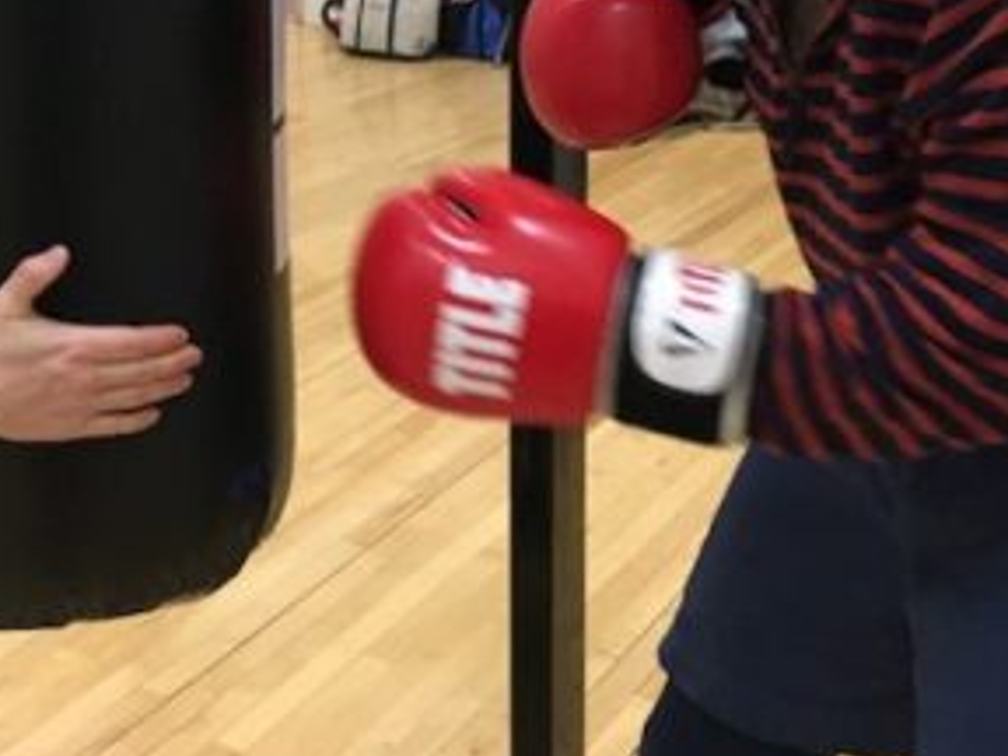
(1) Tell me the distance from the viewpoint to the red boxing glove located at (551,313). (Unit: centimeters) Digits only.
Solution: 186.8
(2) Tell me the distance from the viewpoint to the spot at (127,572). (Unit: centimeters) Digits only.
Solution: 204.2
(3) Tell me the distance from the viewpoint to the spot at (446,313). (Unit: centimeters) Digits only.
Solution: 189.6
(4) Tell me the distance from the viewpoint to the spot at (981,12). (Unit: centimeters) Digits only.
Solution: 177.1
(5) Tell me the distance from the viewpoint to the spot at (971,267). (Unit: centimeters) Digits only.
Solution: 177.1
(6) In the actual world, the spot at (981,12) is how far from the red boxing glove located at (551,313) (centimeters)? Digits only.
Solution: 33.7
